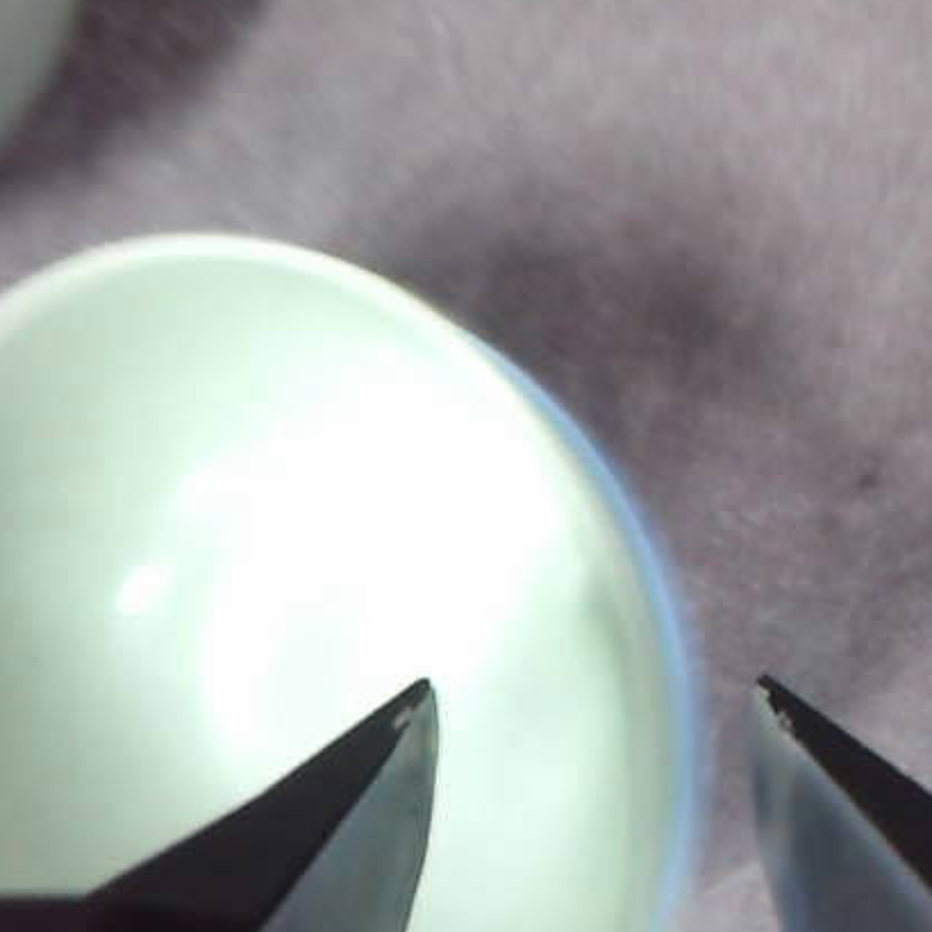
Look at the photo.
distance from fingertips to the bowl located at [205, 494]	10 cm.
